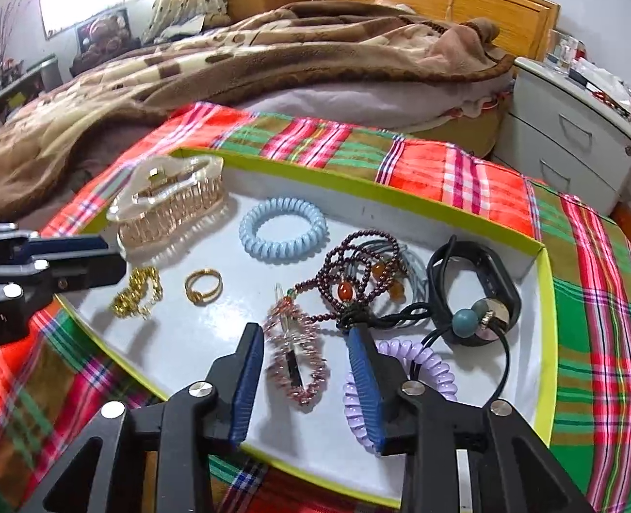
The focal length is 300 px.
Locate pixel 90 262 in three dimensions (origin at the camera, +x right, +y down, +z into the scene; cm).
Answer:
(-10.9, 0.3, 11.5)

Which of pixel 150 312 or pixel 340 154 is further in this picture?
pixel 340 154

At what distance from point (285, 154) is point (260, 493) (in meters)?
0.245

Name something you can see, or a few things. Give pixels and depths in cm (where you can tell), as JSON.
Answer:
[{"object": "pink beaded clip", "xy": [297, 359], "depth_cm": 13.6}, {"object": "lilac coil tie", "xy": [440, 374]}]

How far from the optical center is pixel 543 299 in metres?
0.128

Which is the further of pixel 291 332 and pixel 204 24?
pixel 204 24

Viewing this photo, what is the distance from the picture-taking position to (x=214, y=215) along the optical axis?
0.203 metres

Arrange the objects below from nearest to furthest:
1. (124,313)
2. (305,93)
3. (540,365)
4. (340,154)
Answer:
(540,365), (124,313), (340,154), (305,93)

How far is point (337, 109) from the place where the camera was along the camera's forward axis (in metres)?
0.460

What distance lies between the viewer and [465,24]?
56.2 cm

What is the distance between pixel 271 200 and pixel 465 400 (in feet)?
0.558

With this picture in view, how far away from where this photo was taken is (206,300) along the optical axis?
0.158m

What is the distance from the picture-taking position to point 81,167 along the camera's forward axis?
13.74 inches

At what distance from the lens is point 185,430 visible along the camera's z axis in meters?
0.058

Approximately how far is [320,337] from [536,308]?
0.123 metres

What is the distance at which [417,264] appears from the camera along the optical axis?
15.7 centimetres

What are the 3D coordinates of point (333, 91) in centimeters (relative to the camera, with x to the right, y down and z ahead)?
(3.2, -27.7, 44.9)

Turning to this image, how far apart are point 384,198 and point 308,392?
118 millimetres
